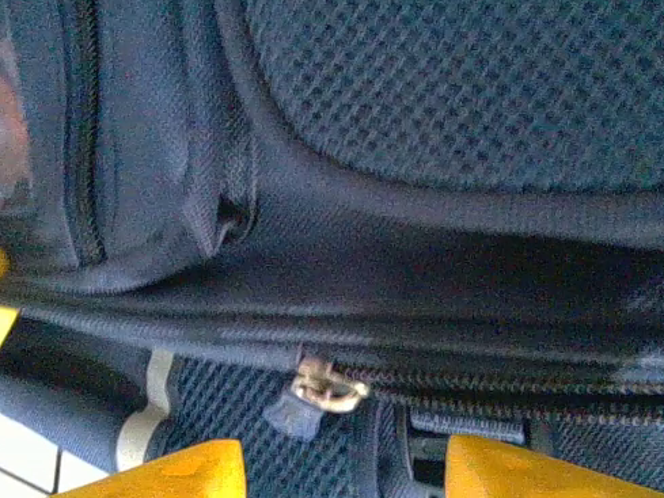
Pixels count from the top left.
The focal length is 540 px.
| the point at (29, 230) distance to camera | 13.3 centimeters. |
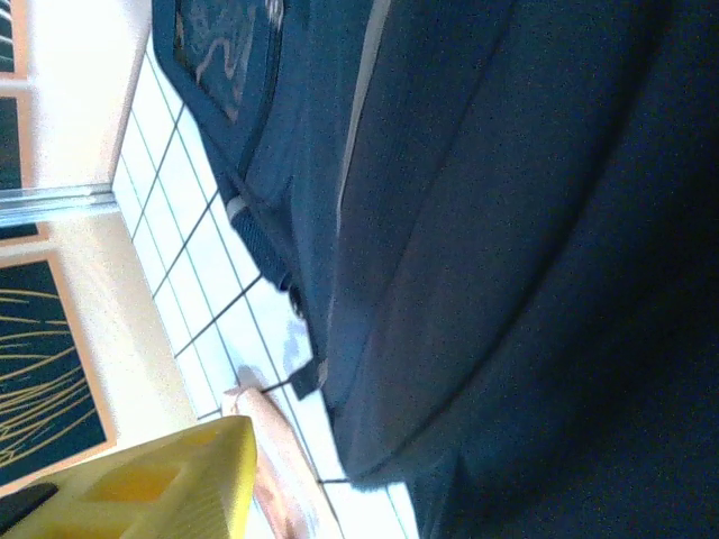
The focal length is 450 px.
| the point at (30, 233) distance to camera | 71.4 centimeters. |
